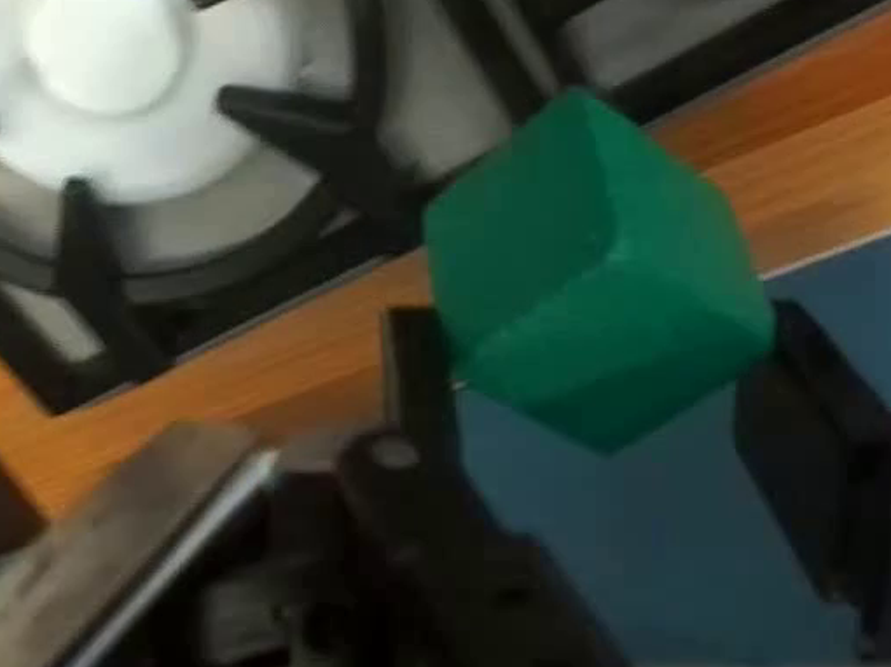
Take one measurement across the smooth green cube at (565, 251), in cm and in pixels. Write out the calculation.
Actual span ≈ 4.0 cm
Edges: (488, 156), (689, 405)
Span in pixels = √((689 - 488)² + (405 - 156)²) = 320 px
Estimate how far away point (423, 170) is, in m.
0.263
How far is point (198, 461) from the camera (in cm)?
12.0
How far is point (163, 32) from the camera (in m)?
0.249
